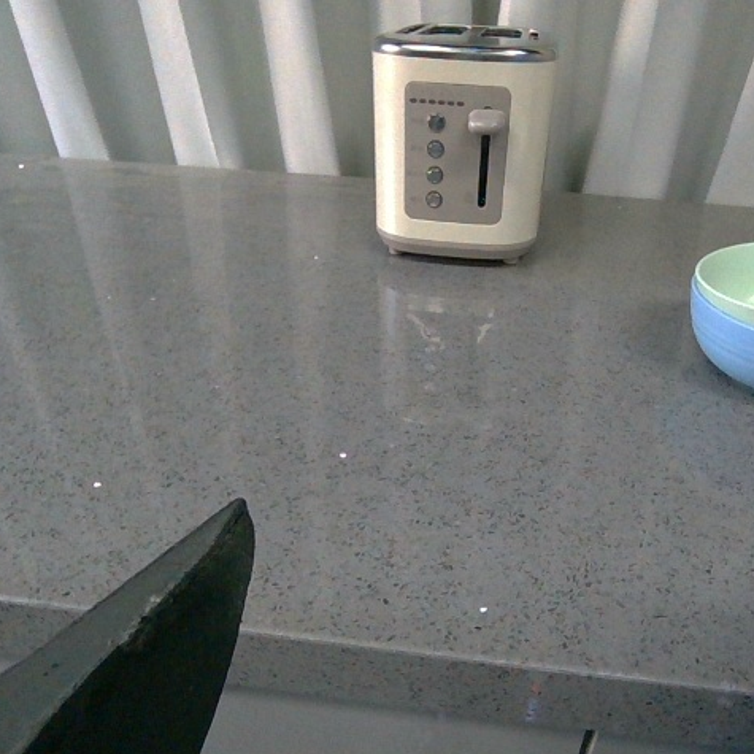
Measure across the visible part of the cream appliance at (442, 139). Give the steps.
Physical size ≈ 14.2 cm
Endpoints: (375, 136), (546, 146)
Apparent size = sqrt((546 - 375)^2 + (146 - 136)^2) = 171 px
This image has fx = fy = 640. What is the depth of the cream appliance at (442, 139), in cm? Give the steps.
Depth = focal length * physical size / apparent size = 640 * 14.2 / 171 = 53.1 cm
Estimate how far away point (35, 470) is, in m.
0.326
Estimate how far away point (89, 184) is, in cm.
77.0
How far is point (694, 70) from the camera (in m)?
0.715
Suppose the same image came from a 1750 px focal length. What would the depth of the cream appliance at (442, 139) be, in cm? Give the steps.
Depth = focal length * physical size / apparent size = 1750 * 14.2 / 171 = 145.3 cm
